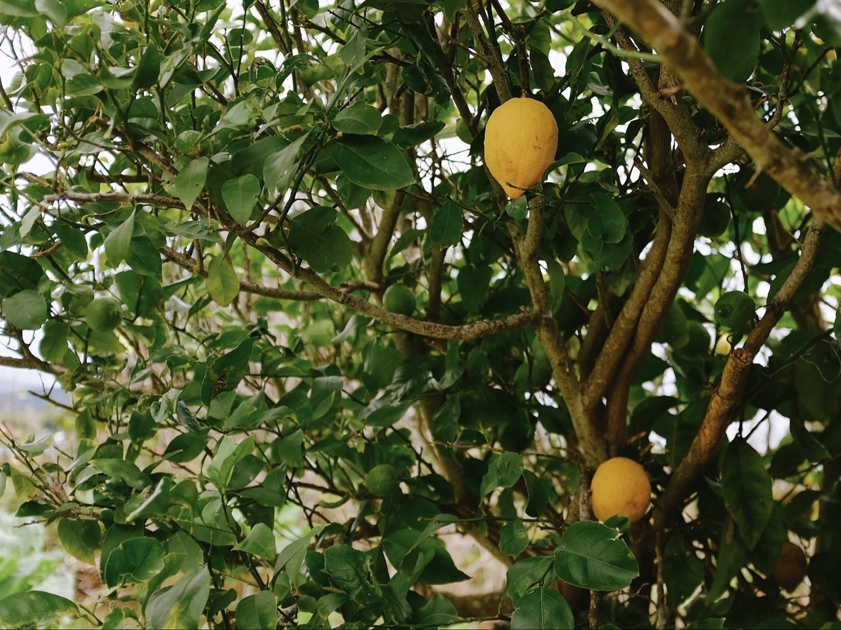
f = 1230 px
What's the green leaf at column 747, row 490's width in centimeters?
Answer: 5.1 centimetres.
Looking at the ripe yellow lemon at column 520, row 144, how wide is it in centimeters?
Answer: 6.4 centimetres.
Need to know how long the green leaf at column 747, row 490 is before moving on. Report lengths in centimeters.
Answer: 11.3 centimetres.
What's the z-distance of the ripe yellow lemon at column 520, row 144 from the camera in centimeters?
Answer: 107.9 centimetres.
